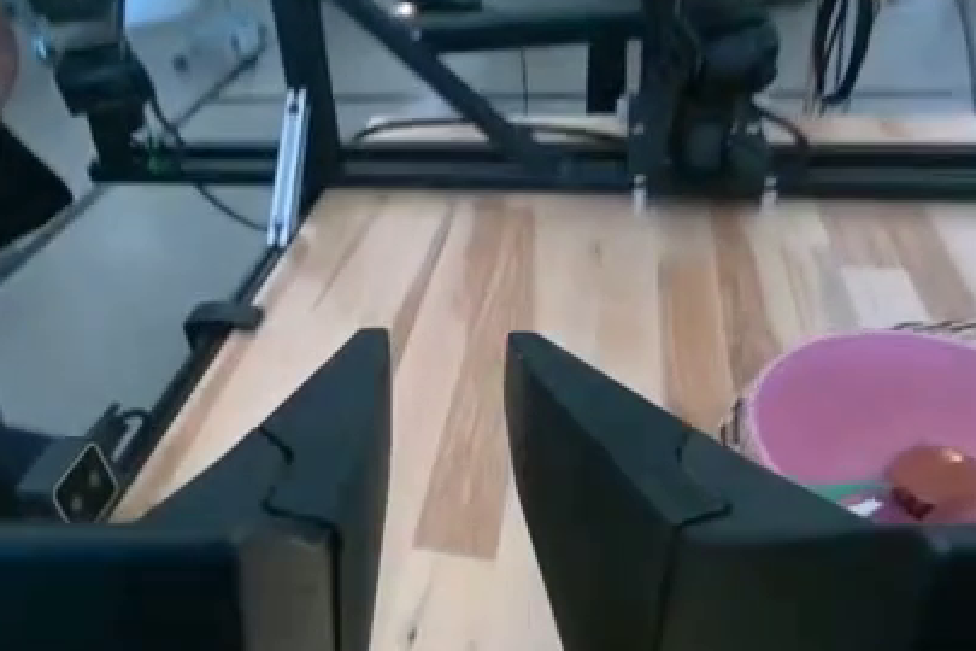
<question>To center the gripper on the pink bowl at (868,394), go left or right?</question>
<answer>Right for the pink bowl at (868,394).</answer>
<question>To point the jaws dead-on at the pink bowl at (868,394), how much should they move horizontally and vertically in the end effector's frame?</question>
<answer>Go 10.1 inches right and 7.0 inches down.</answer>
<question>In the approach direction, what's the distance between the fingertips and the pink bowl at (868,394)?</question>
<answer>10.5 inches more.</answer>
